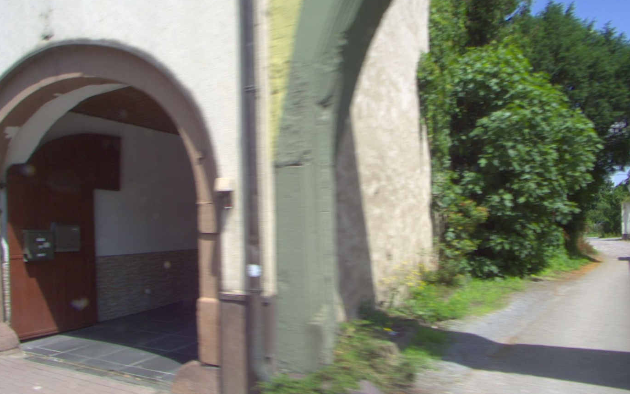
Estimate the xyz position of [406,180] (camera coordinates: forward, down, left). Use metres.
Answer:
(7.04, -0.24, -1.41)

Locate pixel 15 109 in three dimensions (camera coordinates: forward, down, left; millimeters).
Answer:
(5169, -956, 3430)

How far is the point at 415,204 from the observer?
7.65 m

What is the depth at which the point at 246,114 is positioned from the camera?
332 centimetres

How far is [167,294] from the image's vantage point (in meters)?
8.28

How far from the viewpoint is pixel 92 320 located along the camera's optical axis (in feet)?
22.1

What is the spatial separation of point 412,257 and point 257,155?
15.2 ft

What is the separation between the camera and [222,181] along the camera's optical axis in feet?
11.5

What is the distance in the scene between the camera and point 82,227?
677 centimetres

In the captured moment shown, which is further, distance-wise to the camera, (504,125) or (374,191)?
(504,125)

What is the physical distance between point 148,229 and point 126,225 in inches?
18.2

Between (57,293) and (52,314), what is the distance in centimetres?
29

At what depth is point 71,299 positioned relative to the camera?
255 inches

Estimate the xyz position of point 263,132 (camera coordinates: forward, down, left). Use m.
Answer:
(3.45, -0.47, 0.39)

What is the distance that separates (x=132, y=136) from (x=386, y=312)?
526 cm

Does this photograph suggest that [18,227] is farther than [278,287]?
Yes

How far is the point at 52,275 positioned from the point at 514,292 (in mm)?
7726

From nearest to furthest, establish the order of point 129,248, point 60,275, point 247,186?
point 247,186
point 60,275
point 129,248

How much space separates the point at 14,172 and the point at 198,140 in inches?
143

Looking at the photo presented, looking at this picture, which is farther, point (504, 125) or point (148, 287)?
point (504, 125)

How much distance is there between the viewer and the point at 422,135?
321 inches

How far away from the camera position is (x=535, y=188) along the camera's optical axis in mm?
8800

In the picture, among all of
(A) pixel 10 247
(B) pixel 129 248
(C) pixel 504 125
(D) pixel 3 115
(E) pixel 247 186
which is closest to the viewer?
(E) pixel 247 186
